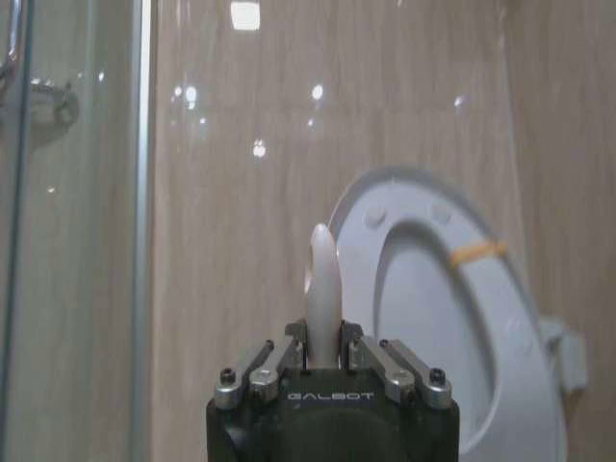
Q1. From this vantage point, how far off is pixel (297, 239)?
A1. Roughly 86.5 centimetres

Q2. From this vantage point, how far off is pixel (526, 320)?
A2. Roughly 52.7 centimetres

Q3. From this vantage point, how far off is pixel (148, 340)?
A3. Roughly 77.8 centimetres

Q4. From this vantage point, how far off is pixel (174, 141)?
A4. Roughly 86.7 centimetres

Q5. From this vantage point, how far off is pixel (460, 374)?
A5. Roughly 57.1 centimetres

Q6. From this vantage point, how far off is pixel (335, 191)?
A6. Roughly 89.5 centimetres

